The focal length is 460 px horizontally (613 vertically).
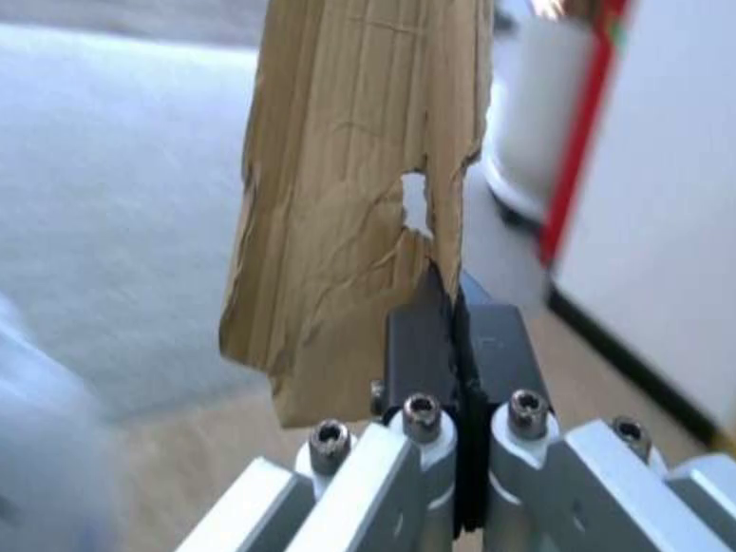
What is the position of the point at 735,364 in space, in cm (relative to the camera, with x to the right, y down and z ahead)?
(65.8, 11.8, 75.9)

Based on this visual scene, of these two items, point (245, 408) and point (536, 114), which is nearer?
point (245, 408)

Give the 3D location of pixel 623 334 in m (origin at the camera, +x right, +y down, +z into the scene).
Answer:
(0.554, 0.096, 0.947)

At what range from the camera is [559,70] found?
122.7 cm

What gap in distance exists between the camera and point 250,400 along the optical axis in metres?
0.752

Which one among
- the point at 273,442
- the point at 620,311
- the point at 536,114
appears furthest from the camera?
the point at 536,114

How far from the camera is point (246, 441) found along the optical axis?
0.694m

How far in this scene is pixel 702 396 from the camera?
813 millimetres

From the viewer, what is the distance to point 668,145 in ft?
2.749

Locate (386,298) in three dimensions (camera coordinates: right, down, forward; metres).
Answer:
(0.006, 0.005, 0.141)

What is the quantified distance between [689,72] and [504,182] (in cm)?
70.4

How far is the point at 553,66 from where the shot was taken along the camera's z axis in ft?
4.061

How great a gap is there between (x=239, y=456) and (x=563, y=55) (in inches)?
43.22

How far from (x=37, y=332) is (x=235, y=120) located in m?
1.008

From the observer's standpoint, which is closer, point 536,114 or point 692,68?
point 692,68

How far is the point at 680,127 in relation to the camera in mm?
815

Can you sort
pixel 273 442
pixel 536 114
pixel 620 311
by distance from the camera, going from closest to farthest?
pixel 273 442 < pixel 620 311 < pixel 536 114

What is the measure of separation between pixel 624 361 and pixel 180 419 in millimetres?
871

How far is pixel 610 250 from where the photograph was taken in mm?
960

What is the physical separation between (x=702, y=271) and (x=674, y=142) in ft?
0.624

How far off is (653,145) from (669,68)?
10.8cm

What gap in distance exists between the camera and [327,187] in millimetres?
142
